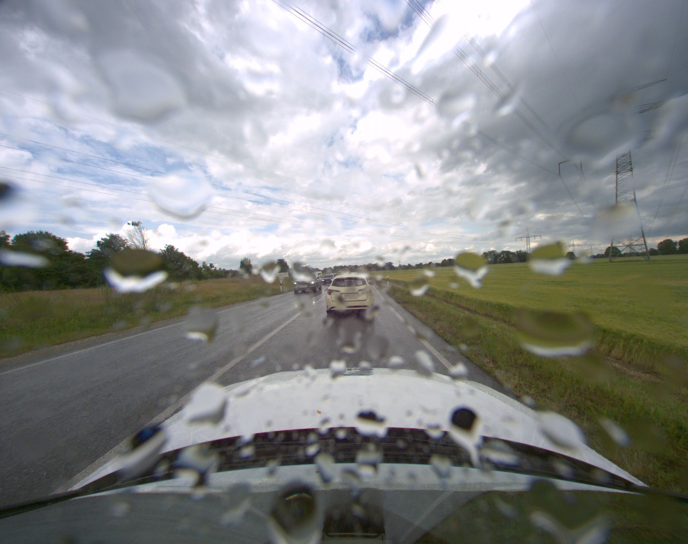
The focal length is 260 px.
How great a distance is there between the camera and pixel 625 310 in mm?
9101

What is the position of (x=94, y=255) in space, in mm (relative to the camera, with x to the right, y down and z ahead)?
(-61284, -3618, 61999)

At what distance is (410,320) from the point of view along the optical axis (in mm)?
7691

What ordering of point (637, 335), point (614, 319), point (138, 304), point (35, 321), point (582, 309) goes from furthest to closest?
point (138, 304)
point (582, 309)
point (614, 319)
point (637, 335)
point (35, 321)

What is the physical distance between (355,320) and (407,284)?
23613 millimetres

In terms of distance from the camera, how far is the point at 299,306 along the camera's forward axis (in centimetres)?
1218

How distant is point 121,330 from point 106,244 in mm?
76485

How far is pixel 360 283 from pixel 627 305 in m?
11.1

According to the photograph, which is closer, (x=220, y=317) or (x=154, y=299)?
(x=220, y=317)

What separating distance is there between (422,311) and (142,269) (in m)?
84.6

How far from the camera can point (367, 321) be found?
8066 millimetres

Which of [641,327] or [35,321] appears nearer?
[35,321]

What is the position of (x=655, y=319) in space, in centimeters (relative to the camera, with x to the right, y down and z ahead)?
(901, 141, 757)

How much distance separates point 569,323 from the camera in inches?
293

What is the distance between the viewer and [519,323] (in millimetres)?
9298

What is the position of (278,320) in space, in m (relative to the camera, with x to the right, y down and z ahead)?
(-2.30, 1.60, 8.42)

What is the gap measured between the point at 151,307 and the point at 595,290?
2554 centimetres

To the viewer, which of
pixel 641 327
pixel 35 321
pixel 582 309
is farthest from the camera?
pixel 582 309

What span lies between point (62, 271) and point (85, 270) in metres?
3.23

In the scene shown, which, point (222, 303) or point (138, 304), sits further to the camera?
point (222, 303)

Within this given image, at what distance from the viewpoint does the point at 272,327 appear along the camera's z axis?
290 inches

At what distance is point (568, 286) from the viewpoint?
67.3 ft

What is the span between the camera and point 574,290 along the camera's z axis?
17.1 metres
